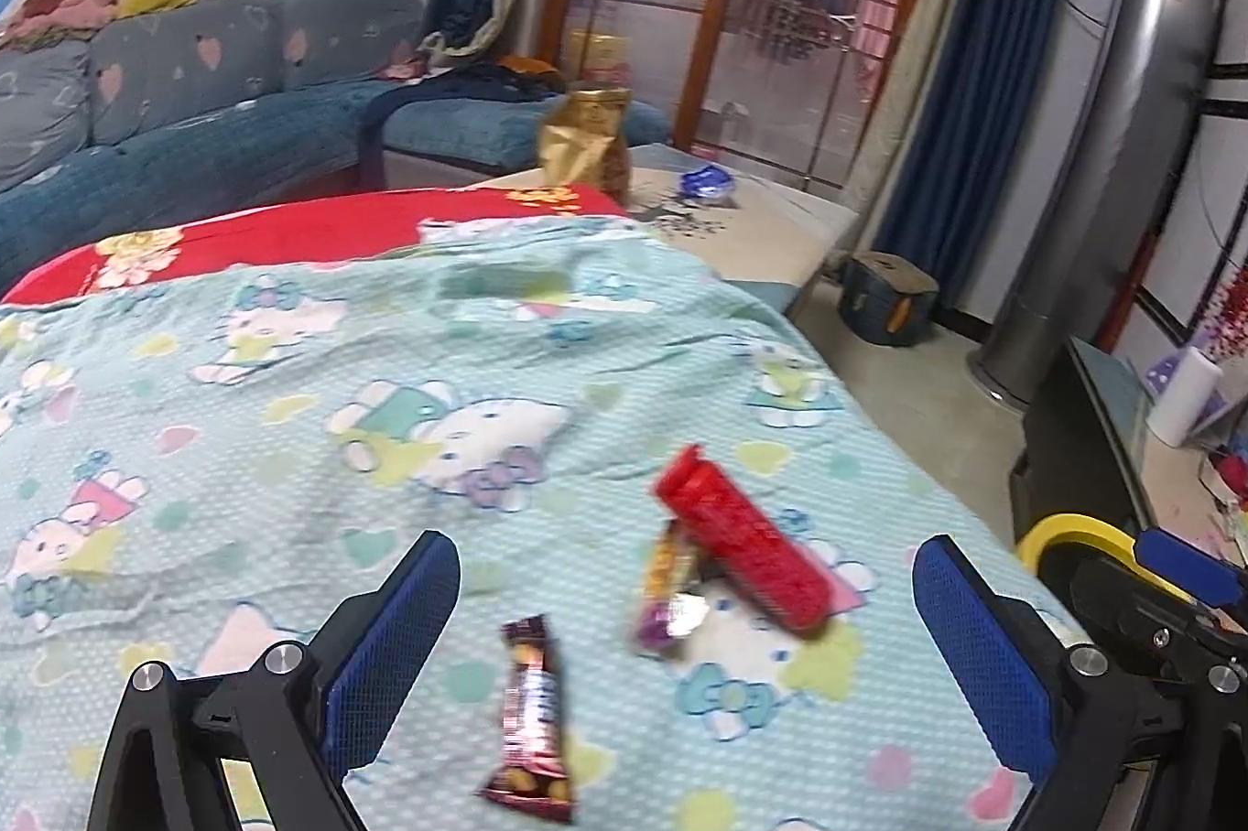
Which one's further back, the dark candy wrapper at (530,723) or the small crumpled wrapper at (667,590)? The small crumpled wrapper lies farther out.
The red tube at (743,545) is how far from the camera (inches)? Approximately 8.7 inches.
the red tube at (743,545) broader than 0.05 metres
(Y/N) N
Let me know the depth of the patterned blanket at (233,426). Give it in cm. It's about 23.4 centimetres away.
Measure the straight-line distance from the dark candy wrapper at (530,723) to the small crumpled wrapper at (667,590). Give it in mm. I get 82 millimetres.
